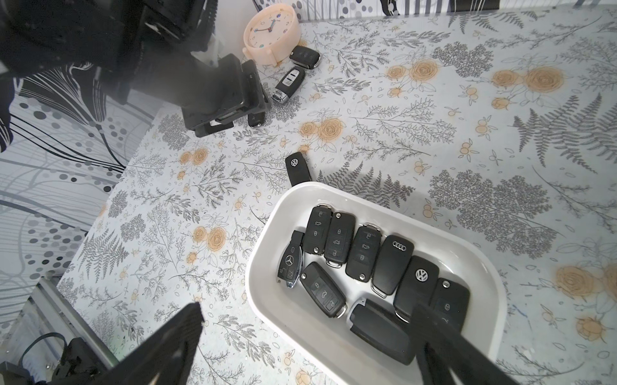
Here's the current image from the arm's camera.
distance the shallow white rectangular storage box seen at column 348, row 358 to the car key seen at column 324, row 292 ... 7.0 cm
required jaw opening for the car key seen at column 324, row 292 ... 3.4 cm
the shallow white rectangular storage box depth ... 24.4 cm
